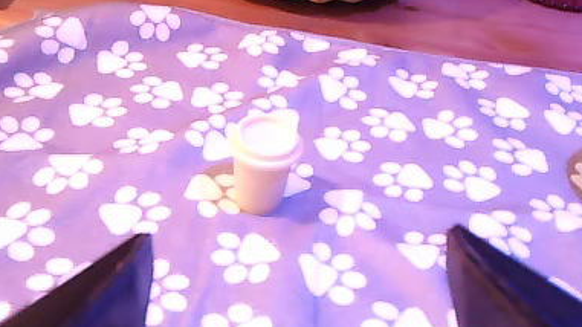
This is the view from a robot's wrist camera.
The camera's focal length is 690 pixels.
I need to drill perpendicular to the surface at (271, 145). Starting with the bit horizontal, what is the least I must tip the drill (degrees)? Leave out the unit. 88
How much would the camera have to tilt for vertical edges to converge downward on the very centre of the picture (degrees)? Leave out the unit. 50
